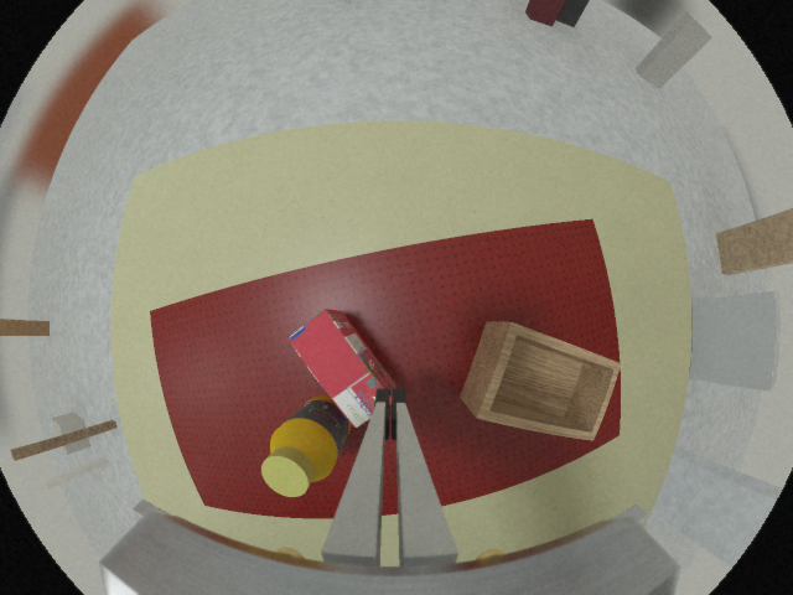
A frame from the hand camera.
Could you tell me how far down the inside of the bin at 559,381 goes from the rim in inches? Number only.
1.9
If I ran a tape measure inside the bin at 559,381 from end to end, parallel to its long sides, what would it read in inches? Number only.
4.3
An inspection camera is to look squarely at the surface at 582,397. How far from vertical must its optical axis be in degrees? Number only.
90
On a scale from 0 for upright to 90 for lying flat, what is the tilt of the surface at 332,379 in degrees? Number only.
90
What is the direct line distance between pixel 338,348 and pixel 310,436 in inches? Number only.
2.4
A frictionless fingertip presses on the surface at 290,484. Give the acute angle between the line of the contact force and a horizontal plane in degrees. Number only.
90
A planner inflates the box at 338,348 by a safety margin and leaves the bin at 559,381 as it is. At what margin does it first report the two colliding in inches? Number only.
2.3
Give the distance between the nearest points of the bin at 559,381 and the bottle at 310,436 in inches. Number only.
3.9
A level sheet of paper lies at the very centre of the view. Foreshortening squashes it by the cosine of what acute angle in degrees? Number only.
4
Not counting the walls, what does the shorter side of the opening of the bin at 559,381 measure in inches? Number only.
2.3
